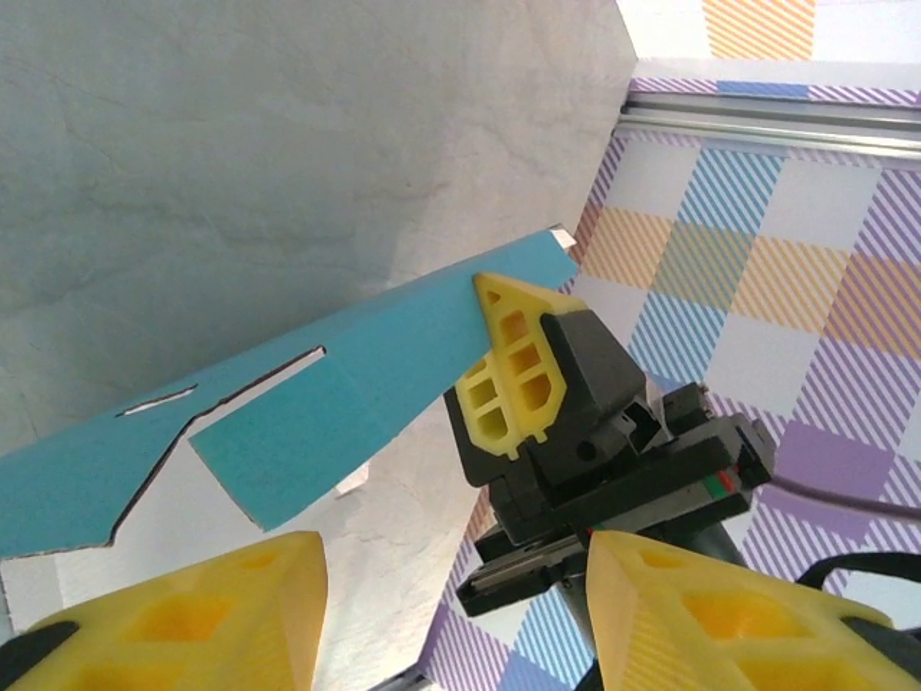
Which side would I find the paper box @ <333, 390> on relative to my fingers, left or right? Left
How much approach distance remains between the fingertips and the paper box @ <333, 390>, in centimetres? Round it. 4 cm
